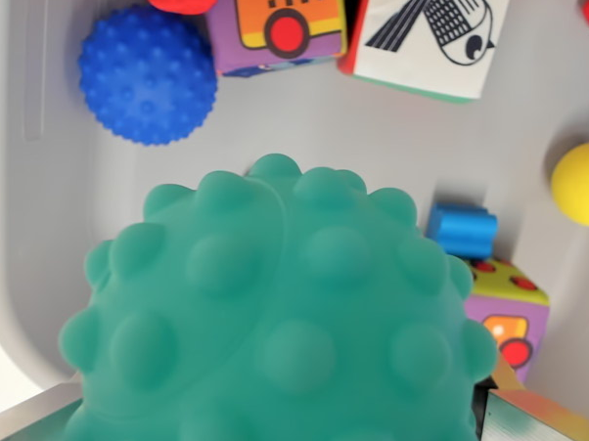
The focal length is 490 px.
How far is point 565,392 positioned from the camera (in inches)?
15.23

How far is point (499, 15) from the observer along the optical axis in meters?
0.279

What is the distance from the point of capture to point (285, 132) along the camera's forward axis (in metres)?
0.379

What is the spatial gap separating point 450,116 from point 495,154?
46 millimetres

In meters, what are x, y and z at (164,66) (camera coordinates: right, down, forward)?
(-0.076, -0.091, 0.296)

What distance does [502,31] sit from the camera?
1.155ft

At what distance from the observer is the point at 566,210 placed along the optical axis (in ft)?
1.161

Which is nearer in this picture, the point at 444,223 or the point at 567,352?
the point at 444,223

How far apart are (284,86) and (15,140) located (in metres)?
0.180

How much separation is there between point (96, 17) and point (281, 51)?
141mm

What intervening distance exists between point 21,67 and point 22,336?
163 millimetres

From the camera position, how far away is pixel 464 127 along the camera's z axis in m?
0.374

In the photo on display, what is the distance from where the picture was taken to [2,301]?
0.304 meters

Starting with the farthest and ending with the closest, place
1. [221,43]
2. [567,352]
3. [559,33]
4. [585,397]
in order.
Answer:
[567,352]
[585,397]
[559,33]
[221,43]

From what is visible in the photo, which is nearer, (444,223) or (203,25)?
(203,25)

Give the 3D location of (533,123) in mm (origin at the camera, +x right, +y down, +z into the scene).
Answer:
(179, -73, 371)

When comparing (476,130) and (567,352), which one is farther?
(567,352)

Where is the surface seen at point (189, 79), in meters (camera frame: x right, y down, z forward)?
(-0.064, -0.086, 0.305)

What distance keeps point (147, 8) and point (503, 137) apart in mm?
266

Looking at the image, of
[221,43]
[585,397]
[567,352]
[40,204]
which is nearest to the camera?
[221,43]

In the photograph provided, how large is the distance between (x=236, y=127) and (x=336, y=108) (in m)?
0.077

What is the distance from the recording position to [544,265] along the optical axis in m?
0.406

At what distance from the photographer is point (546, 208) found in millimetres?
392
